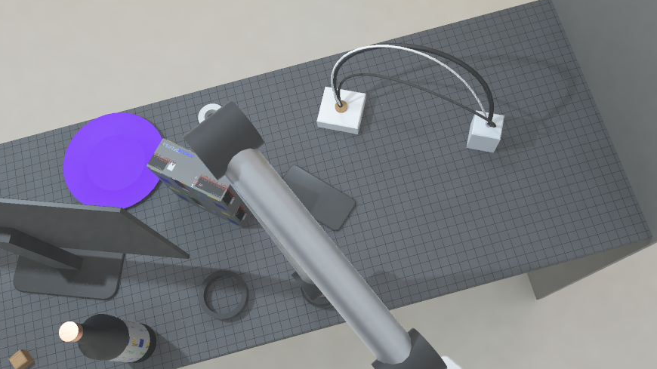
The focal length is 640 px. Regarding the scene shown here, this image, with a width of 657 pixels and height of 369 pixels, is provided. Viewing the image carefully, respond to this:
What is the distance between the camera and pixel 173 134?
54.71 inches

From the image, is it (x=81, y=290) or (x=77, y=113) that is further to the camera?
(x=77, y=113)

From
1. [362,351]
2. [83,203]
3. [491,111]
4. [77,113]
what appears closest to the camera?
[491,111]

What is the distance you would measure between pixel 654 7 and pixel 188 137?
2.642 ft

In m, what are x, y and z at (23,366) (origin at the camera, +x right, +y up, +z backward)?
(-0.592, -0.353, -1.246)

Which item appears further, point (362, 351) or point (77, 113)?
point (77, 113)

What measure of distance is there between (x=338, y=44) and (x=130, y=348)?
164.0 cm

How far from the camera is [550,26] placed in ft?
4.62

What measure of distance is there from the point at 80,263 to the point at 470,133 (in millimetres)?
835

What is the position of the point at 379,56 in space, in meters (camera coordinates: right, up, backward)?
(0.112, 0.281, -1.413)

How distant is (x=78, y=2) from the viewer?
262.3 cm

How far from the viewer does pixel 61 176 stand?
1378 mm

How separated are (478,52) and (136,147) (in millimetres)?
769

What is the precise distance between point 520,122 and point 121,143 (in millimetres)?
851

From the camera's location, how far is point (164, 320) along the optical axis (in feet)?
4.18

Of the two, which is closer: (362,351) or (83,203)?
(83,203)

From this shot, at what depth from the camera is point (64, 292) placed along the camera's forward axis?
1293mm

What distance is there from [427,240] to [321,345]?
3.282 feet

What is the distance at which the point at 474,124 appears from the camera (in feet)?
4.16

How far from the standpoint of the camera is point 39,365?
1263 mm

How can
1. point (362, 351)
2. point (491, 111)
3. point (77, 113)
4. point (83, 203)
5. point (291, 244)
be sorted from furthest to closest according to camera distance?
point (77, 113) > point (362, 351) > point (83, 203) > point (491, 111) > point (291, 244)

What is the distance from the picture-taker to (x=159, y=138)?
1.37 metres

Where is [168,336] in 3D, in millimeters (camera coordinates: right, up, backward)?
(-314, -299, -1263)
